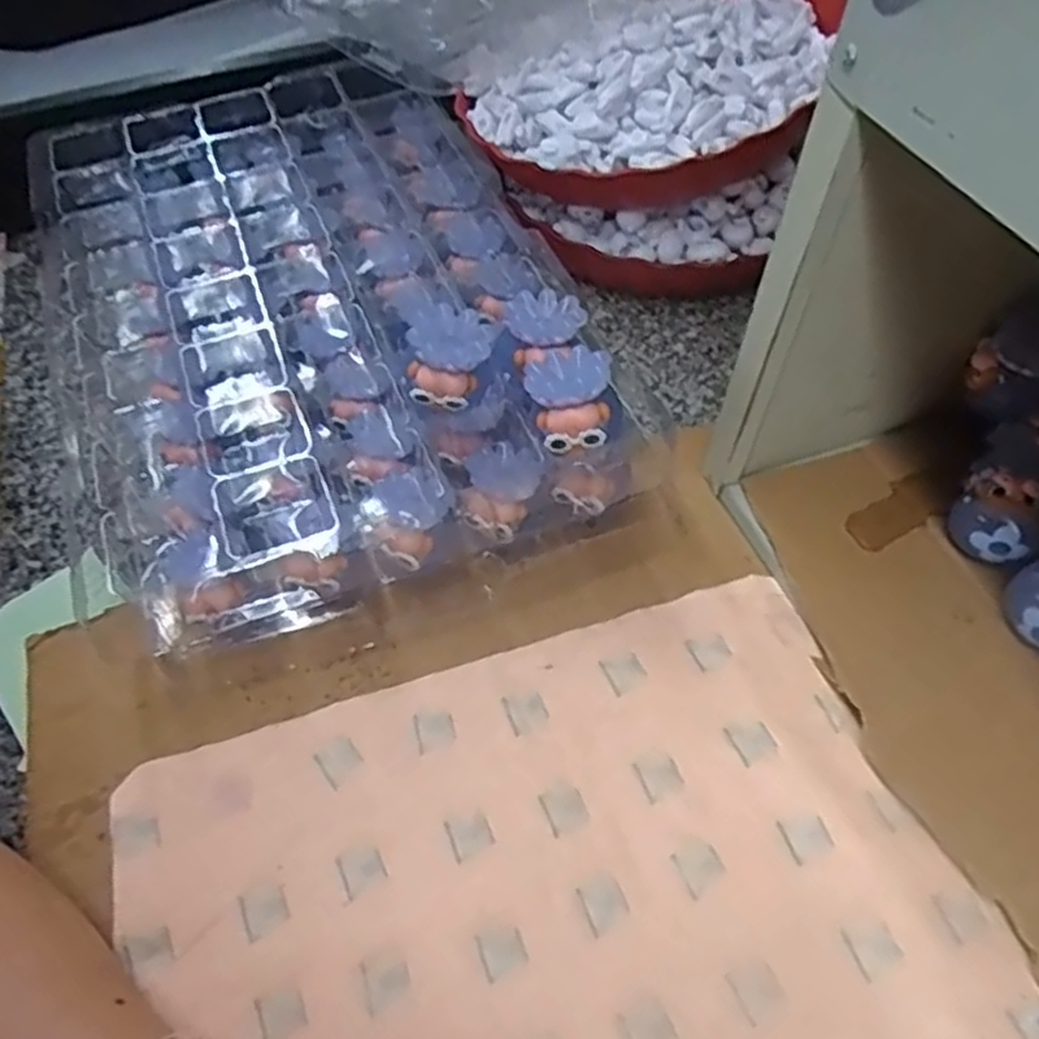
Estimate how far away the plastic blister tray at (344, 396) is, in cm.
48.2
